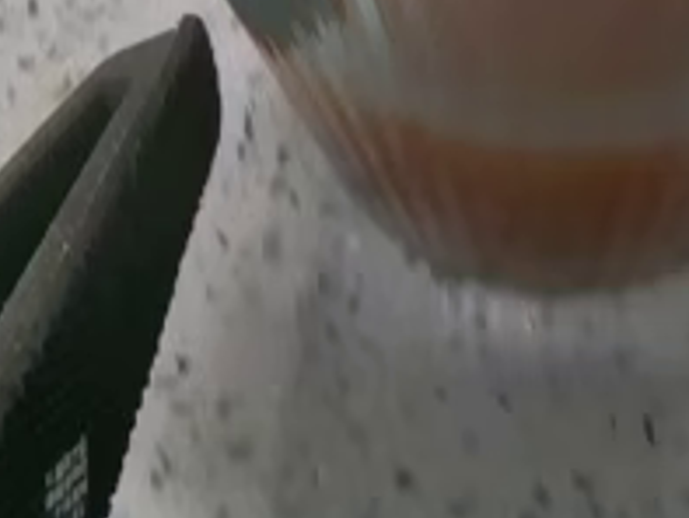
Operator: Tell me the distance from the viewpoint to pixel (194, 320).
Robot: ~157 mm.
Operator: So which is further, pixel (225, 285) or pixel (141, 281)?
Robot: Pixel (225, 285).
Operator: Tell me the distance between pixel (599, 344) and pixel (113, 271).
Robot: ~68 mm.
